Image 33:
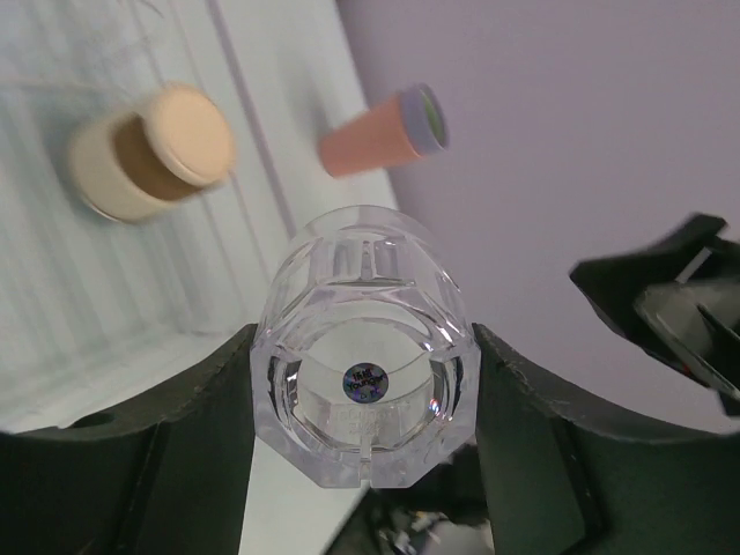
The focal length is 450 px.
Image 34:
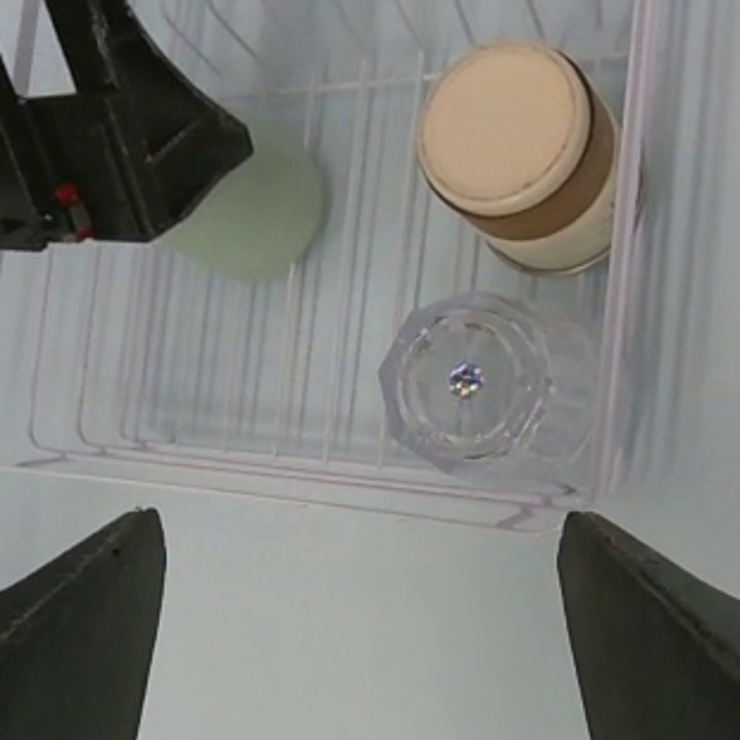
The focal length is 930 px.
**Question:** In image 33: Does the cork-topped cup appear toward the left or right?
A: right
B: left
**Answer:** B

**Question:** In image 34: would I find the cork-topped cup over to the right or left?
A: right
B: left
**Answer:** A

